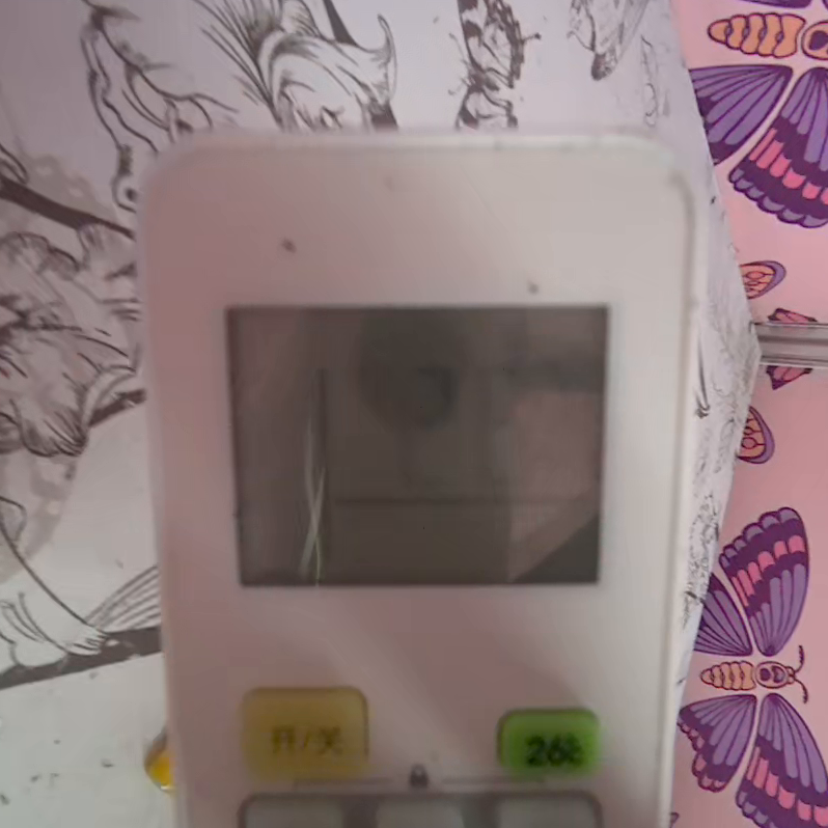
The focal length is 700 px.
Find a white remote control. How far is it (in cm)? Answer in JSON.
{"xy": [421, 340], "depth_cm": 5.9}
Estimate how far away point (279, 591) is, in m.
0.062
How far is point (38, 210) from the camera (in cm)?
14.2
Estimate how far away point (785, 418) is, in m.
0.786
